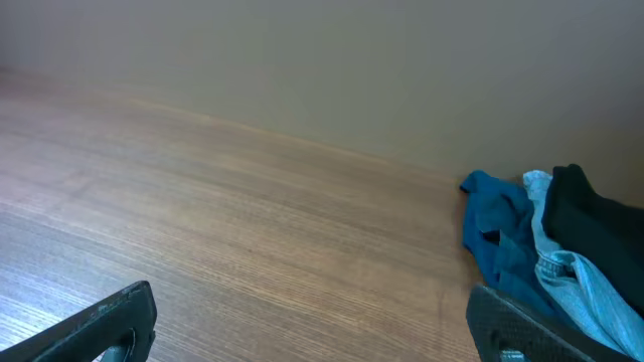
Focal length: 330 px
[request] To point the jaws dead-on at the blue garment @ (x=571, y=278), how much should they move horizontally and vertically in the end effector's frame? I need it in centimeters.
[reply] It's 23.1 centimeters to the right and 13.5 centimeters down.
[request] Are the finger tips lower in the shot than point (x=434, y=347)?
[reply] No.
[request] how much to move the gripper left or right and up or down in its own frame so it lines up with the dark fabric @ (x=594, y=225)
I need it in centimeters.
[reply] To line the gripper up with the dark fabric @ (x=594, y=225) in its own frame, it should move 32.0 centimeters to the right and 13.5 centimeters down.
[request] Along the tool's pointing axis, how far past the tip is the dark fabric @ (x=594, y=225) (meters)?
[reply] Roughly 0.252 meters.
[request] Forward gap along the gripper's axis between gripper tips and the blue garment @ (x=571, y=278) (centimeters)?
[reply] Estimated 16.3 centimeters.
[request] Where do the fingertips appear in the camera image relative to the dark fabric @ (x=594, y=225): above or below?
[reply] In the camera image, the fingertips are below the dark fabric @ (x=594, y=225).
